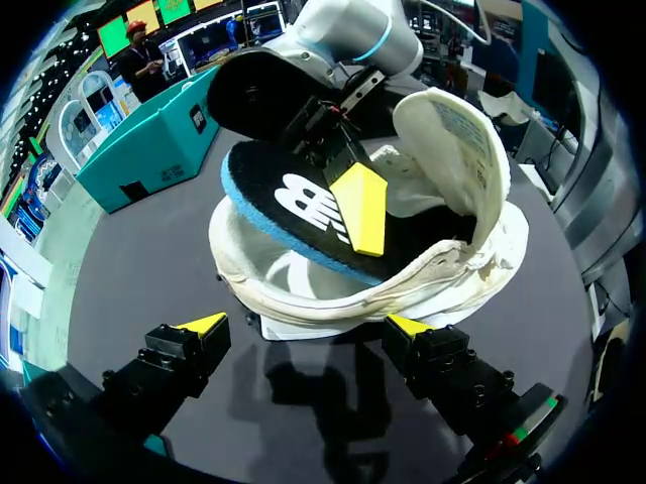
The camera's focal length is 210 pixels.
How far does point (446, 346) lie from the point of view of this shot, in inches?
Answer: Looks like 2.4 in.
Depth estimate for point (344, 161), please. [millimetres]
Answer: 103 mm, roughly.
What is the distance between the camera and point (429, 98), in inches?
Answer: Its depth is about 2.8 in.
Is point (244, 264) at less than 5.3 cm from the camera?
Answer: no
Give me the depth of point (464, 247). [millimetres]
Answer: It's 87 mm away.
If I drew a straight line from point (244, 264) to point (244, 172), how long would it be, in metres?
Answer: Around 0.049 m.
